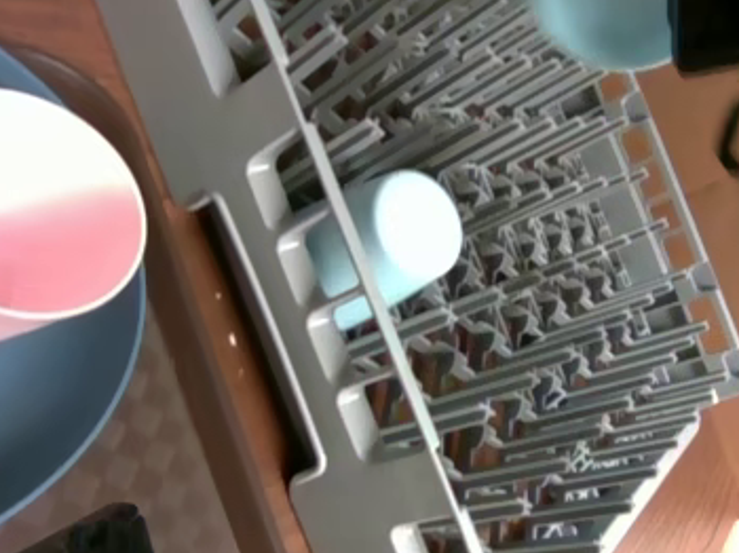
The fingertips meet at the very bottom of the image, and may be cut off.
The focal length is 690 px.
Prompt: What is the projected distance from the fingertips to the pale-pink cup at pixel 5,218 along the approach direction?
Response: 15.8 cm.

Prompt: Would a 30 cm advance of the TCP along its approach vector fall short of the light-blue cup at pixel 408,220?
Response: No.

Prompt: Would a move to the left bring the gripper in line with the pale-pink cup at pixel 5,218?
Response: Yes.

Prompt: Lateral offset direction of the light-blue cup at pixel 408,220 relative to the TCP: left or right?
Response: Left.

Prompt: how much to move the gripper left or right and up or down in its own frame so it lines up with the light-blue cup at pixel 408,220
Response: Left: 3.1 cm / down: 4.4 cm.

